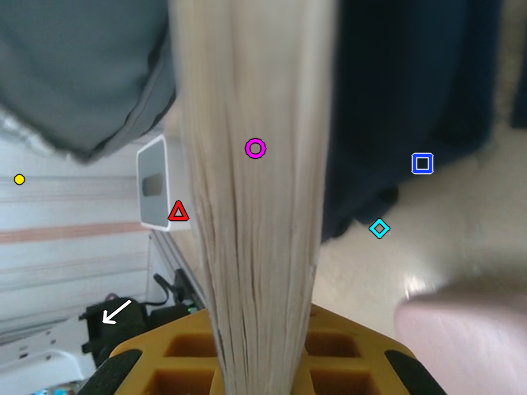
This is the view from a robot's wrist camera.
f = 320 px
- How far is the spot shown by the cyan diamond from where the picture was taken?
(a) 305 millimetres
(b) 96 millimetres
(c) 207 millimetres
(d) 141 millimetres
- c
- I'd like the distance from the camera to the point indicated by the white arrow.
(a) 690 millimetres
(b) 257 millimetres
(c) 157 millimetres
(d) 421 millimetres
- d
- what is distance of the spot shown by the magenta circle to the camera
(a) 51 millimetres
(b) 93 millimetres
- a
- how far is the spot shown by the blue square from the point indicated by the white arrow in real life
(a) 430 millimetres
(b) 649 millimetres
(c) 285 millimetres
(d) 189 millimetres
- a
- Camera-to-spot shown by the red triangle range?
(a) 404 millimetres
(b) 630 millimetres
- a
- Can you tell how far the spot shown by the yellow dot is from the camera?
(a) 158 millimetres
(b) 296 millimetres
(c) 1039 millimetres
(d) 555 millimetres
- d
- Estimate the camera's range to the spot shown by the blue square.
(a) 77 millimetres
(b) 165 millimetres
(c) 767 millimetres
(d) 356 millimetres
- b
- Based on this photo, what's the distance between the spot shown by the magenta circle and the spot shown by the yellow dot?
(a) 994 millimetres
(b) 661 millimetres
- b
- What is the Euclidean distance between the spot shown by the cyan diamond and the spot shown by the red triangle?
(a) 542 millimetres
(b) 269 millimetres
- b
